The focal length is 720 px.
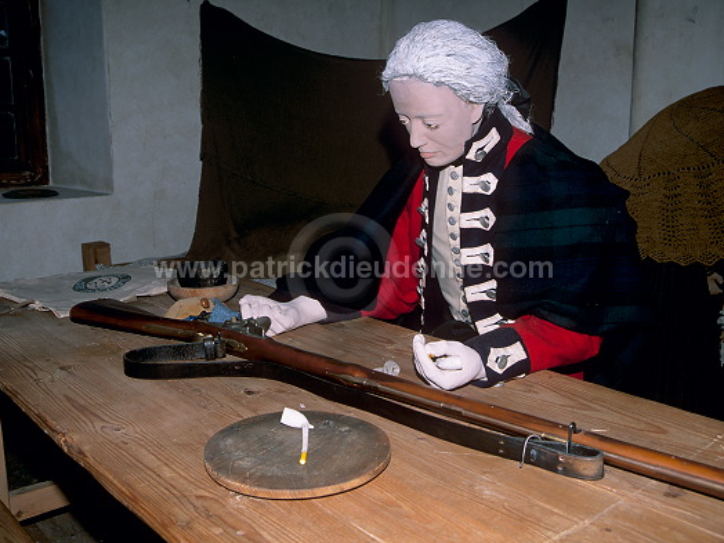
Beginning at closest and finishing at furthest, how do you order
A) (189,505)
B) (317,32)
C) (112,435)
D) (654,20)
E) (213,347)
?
(189,505) → (112,435) → (213,347) → (654,20) → (317,32)

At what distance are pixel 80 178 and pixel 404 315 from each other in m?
2.47

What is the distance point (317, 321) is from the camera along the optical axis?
189cm

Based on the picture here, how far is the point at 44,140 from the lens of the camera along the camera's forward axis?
4.04m

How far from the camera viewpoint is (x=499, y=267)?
1.81 meters

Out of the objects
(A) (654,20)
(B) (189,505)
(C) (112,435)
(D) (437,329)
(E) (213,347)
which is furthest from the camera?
(A) (654,20)

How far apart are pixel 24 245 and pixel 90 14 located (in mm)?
1246

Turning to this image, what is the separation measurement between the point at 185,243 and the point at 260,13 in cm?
148

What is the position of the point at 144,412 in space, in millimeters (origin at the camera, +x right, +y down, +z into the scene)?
(-408, 264, 1339)

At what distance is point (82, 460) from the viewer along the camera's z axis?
3.85 ft

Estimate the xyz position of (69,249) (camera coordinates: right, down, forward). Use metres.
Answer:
(-1.55, -0.12, 3.79)

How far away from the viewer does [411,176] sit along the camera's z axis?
79.1 inches

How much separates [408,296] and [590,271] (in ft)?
1.99

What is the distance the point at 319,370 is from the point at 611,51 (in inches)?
121

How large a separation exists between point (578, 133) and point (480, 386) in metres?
2.91

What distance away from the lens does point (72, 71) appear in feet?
12.7

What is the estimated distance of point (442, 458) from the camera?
116cm

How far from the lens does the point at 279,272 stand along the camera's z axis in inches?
161

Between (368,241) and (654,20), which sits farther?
(654,20)

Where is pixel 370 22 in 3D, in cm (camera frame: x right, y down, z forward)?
(6, -171, 491)

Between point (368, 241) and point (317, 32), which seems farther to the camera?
point (317, 32)

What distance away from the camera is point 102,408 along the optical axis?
136 centimetres

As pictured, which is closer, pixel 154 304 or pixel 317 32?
pixel 154 304
